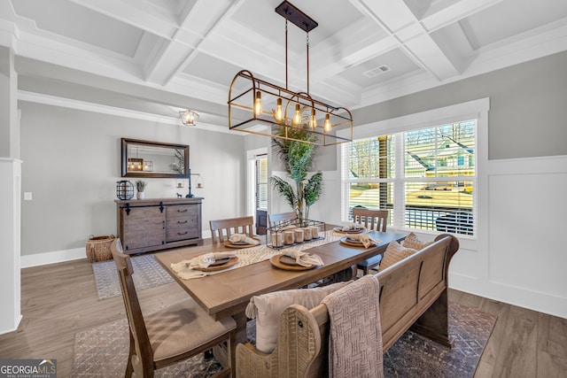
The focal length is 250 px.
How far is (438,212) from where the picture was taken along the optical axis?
323 centimetres

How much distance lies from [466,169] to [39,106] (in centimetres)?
621

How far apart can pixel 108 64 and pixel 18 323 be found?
109 inches

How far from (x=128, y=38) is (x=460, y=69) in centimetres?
371

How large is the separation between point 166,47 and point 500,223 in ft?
13.1

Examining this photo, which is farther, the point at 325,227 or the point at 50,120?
the point at 50,120

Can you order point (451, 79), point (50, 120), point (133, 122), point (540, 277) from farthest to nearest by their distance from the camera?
point (133, 122), point (50, 120), point (451, 79), point (540, 277)

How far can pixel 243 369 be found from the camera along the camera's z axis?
3.70 feet

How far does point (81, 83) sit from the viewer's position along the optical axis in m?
2.73

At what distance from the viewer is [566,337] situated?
2.05 meters

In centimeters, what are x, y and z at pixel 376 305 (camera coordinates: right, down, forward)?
(40, 50, 106)

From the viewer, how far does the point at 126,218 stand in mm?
4137

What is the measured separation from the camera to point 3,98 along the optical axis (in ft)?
7.20

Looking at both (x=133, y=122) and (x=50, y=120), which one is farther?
(x=133, y=122)

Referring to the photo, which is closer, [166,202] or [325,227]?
[325,227]

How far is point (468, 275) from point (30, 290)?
17.3 feet

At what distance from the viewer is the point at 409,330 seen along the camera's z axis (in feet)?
6.96

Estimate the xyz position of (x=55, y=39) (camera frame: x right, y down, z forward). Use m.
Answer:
(-2.35, -1.54, 2.53)

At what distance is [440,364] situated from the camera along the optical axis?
1.75 meters

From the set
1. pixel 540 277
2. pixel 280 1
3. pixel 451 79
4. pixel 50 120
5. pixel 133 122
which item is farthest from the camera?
pixel 133 122

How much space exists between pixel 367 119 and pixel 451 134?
1194 millimetres

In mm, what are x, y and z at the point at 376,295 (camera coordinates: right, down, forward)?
(397, 452, 1045)

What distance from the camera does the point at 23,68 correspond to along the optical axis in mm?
2506
